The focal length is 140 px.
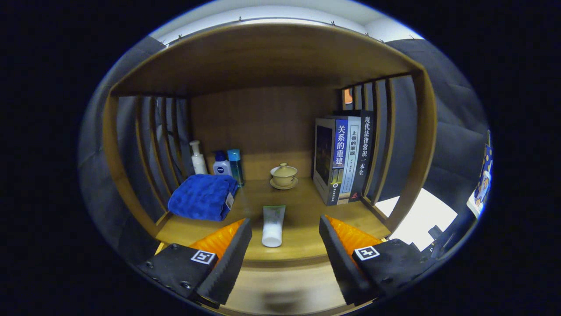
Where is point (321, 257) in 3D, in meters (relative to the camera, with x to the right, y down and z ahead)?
(0.070, 0.203, 0.210)

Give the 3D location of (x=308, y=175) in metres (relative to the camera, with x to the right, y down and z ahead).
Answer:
(0.094, 0.054, 0.565)

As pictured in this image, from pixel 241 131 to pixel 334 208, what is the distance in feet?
1.353

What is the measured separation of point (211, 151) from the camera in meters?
0.490

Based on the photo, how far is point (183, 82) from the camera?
232 mm

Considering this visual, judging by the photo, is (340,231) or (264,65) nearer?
(340,231)

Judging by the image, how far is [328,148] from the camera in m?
0.348

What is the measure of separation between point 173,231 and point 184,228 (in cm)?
3.5

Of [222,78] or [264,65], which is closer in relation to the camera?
[264,65]

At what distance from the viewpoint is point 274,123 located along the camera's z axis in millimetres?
483

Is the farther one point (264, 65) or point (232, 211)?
point (232, 211)

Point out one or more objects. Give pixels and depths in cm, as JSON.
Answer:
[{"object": "folded blue towel", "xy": [202, 196], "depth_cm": 32.2}, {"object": "wooden countertop", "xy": [302, 206], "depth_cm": 37.7}, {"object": "saucer", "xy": [284, 188], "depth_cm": 45.8}]

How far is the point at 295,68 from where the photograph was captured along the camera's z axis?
0.859 ft

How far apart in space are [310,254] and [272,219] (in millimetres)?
119

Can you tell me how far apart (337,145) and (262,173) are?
321mm

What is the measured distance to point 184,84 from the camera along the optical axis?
24.6cm

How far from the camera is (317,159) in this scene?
45.1cm

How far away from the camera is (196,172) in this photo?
0.453m
